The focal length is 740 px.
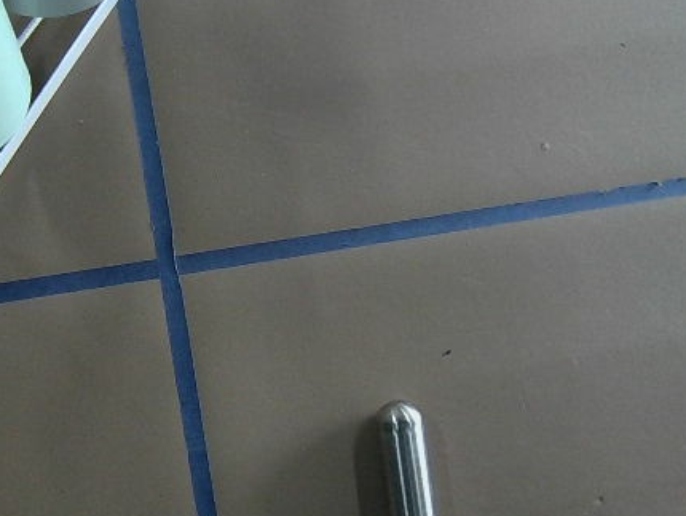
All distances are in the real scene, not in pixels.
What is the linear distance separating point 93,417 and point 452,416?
182 millimetres

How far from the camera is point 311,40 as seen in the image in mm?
382

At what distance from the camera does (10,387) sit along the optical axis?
1.157 feet

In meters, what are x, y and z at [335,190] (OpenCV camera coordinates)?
(-0.004, -0.034, 0.382)

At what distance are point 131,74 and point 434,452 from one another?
247 mm

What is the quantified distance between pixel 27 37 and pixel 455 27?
217mm

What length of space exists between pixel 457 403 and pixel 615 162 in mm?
154

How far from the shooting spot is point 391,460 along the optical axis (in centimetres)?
37.0

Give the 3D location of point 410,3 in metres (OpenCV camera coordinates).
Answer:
(0.035, -0.132, 0.391)

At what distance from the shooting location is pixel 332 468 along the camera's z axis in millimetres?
378

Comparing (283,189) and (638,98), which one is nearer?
(283,189)

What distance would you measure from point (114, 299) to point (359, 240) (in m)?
0.127

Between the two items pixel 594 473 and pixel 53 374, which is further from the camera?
pixel 594 473

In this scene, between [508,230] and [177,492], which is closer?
[177,492]

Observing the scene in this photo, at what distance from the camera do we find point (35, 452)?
0.354 metres

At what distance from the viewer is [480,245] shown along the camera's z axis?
1.293ft

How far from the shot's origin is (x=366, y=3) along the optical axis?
0.387 metres

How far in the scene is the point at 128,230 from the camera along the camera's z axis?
0.364m

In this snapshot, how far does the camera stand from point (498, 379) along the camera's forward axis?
0.394 meters

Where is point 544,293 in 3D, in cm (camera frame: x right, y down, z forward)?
(10.6, 1.9, 39.9)

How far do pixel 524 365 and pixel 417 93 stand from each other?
153 millimetres
